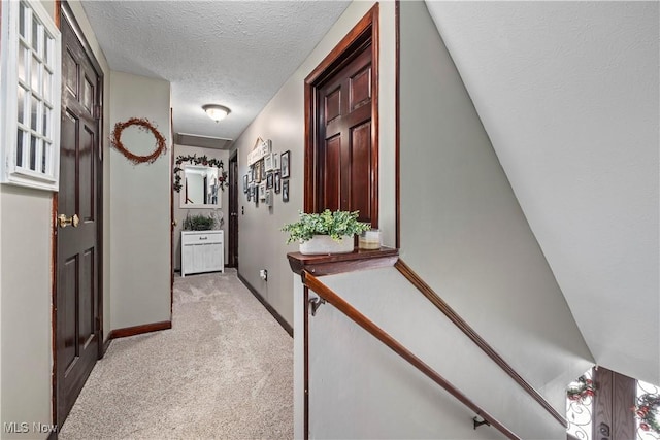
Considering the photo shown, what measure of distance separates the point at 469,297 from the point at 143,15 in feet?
9.18

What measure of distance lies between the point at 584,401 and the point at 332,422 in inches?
127

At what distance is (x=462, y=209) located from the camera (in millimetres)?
1828

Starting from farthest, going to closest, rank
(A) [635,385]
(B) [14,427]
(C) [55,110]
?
(A) [635,385], (C) [55,110], (B) [14,427]

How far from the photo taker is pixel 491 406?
6.40ft

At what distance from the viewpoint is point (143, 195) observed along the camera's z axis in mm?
2824

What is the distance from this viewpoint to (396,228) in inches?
61.2

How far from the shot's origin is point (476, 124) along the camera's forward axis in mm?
1916

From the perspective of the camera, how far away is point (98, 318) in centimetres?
231

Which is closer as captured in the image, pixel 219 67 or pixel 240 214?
pixel 219 67

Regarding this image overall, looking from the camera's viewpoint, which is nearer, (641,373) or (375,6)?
(375,6)

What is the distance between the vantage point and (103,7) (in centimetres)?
188

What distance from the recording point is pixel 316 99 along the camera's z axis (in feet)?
7.96

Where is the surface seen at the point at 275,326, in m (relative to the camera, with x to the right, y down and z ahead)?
(-0.54, 1.07, 2.97)

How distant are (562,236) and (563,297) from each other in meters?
0.74

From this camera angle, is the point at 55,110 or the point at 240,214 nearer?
the point at 55,110

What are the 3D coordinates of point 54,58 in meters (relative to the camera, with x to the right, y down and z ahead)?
(-1.32, -0.78, 1.42)

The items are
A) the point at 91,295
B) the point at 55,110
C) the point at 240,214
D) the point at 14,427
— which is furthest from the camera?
the point at 240,214

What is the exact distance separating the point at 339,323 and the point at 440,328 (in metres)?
0.75

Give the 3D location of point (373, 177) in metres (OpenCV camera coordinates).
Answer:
(0.25, -0.24, 1.69)

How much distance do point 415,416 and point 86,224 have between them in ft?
7.94

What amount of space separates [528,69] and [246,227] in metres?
3.78

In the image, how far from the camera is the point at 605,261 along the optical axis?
1.97 metres
